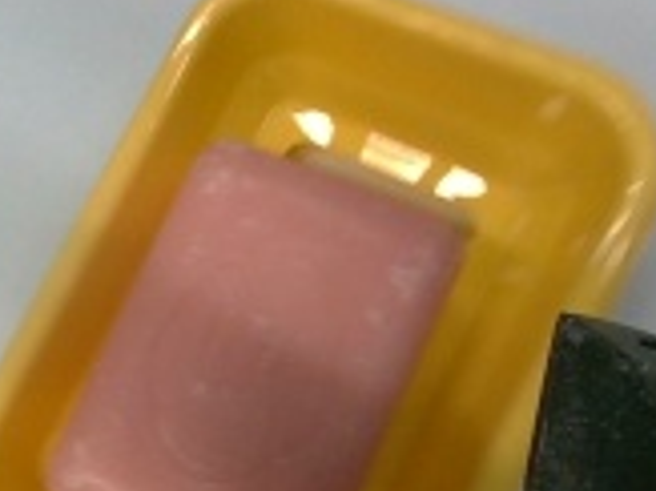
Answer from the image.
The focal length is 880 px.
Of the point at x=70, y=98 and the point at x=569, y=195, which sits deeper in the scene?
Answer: the point at x=70, y=98
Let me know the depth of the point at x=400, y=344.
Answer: 15.3 cm
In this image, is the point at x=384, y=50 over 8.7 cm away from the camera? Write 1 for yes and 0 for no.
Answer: 1
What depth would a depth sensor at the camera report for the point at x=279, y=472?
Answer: 14.7 cm
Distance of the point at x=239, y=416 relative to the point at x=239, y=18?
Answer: 7.9 cm
